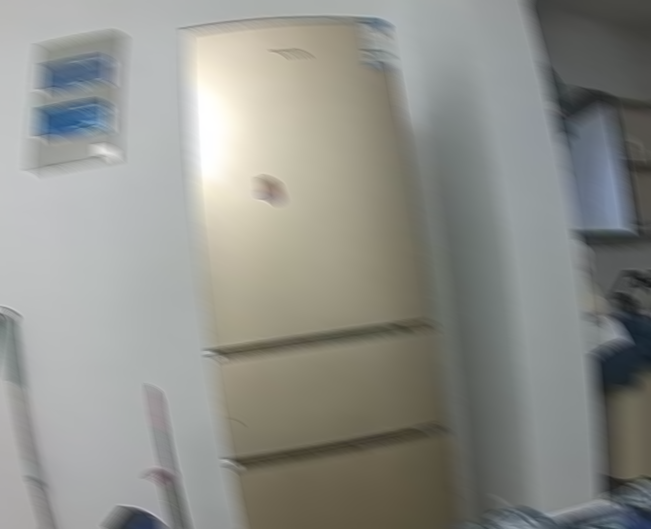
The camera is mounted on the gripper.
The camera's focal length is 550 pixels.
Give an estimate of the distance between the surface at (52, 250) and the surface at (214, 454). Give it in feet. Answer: Somewhere around 2.8 ft.
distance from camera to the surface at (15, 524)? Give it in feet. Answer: 4.8 ft from the camera.
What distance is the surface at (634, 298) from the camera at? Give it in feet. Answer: Depth: 5.9 ft.
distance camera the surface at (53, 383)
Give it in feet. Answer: It's 5.1 ft away.
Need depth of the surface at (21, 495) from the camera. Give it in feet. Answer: 4.9 ft or so.
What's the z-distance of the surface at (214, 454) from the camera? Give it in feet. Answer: Close to 5.3 ft.
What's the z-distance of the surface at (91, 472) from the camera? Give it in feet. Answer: Maybe 5.1 ft.
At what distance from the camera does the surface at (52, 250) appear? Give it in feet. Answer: The camera is 5.4 ft from the surface at (52, 250).
